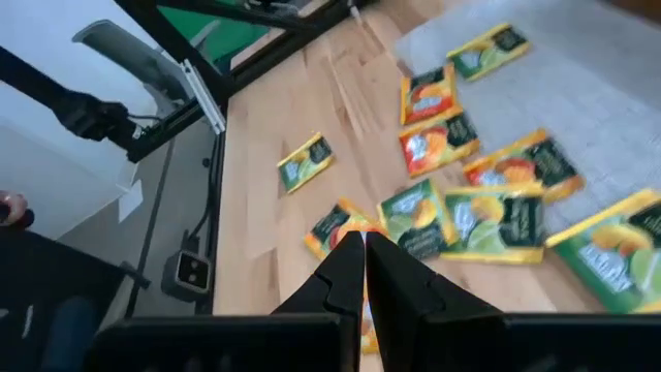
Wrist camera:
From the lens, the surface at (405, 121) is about 38.7 cm away.
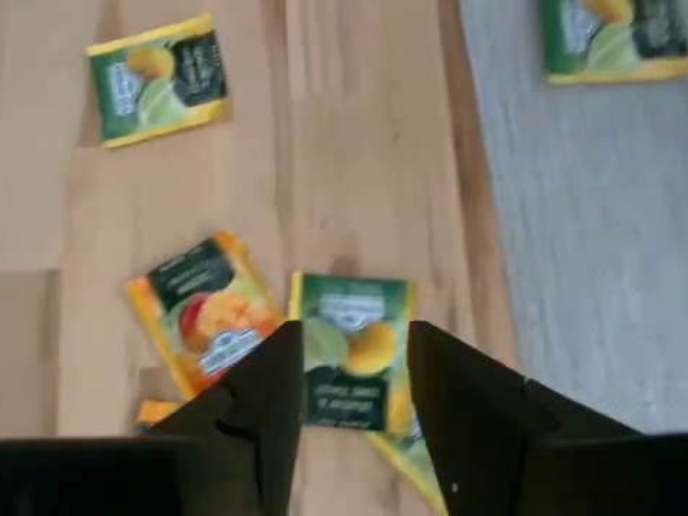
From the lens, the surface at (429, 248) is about 24.6 cm away.
